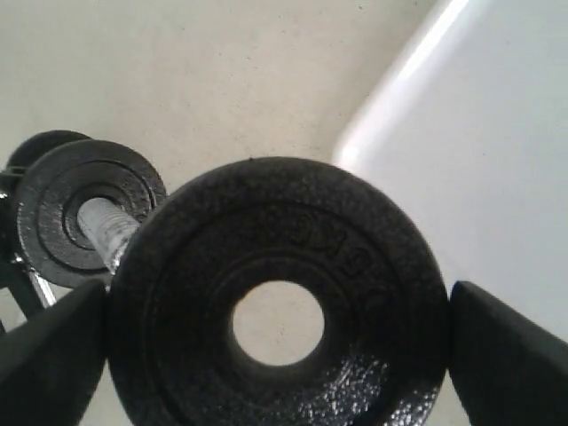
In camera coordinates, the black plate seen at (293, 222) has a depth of 94 mm.
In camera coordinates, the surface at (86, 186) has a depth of 247 mm.
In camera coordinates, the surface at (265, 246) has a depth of 94 mm.
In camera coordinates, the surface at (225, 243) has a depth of 94 mm.
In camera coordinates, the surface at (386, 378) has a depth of 95 mm.
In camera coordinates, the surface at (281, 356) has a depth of 103 mm.
